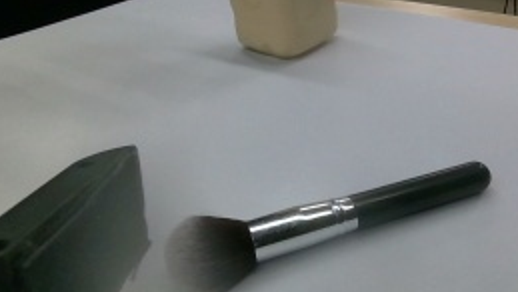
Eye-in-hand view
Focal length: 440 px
**Question:** Would the black handle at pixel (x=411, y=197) sit on the right once the photo is rotated through 180 degrees?
**Answer:** No.

**Question:** If the image were mistakenly rotated a full 360 degrees, which side of centre would the black handle land on, right or left?
**Answer:** Right.

